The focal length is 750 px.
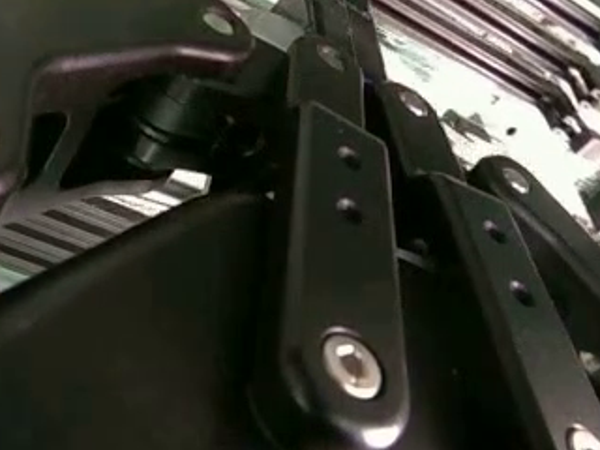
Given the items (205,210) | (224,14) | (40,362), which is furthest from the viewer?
(224,14)

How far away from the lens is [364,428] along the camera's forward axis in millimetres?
67

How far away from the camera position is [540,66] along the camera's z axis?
0.18m

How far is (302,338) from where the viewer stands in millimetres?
70

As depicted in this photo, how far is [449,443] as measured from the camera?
0.08m

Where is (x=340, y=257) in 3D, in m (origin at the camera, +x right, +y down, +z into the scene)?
(0.004, 0.003, 0.082)

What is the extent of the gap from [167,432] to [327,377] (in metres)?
0.01

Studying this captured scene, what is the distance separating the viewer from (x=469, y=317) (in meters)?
0.09

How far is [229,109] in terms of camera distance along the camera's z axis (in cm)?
11.4

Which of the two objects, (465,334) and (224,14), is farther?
(224,14)

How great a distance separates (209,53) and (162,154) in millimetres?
17

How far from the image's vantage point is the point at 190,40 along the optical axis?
0.11 m

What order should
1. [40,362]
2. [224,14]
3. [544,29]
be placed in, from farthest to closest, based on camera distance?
[544,29] → [224,14] → [40,362]

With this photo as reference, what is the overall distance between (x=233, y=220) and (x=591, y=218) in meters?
0.16

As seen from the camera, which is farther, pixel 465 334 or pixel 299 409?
pixel 465 334

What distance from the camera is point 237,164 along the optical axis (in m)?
0.12

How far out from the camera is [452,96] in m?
0.19

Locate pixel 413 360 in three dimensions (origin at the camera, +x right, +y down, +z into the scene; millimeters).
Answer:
(13, 15, 86)

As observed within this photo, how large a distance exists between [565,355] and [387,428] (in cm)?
3.1

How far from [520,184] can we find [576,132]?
0.06m

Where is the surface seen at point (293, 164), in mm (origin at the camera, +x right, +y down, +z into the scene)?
(-1, -8, 93)

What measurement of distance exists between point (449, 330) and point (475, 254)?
10mm
